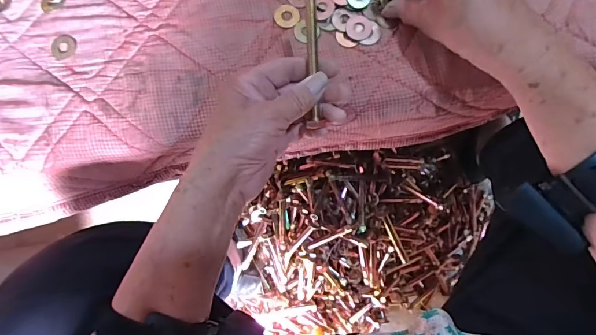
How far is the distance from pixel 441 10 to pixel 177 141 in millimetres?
259

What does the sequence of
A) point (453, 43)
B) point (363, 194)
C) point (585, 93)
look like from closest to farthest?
point (585, 93) < point (453, 43) < point (363, 194)

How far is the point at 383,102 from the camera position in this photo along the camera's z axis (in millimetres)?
338

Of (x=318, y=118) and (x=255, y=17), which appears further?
(x=255, y=17)

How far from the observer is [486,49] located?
0.27 m

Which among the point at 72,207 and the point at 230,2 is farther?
the point at 72,207

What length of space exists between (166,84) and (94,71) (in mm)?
75

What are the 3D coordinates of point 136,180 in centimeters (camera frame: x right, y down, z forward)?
(-17.8, 1.4, 39.6)

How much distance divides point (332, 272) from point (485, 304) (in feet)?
0.98

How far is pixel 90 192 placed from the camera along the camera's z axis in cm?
39.0

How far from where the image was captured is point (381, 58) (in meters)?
0.34

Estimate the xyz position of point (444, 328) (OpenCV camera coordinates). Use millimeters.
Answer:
(139, 154, 342)

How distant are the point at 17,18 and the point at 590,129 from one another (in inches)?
20.25

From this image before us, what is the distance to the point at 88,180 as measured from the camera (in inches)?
14.74

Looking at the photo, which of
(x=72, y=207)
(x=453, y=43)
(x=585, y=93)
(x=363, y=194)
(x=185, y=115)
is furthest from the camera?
(x=363, y=194)

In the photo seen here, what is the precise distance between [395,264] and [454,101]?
38.8 centimetres

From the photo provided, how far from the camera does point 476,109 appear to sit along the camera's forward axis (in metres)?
0.37

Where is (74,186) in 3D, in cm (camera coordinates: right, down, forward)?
(-23.3, 2.0, 37.4)

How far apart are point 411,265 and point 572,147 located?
1.519 ft

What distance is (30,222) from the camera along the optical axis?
0.82m

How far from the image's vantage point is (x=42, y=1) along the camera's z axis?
1.182ft

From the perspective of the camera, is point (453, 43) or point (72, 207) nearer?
point (453, 43)

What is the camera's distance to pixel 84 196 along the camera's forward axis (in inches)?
15.41
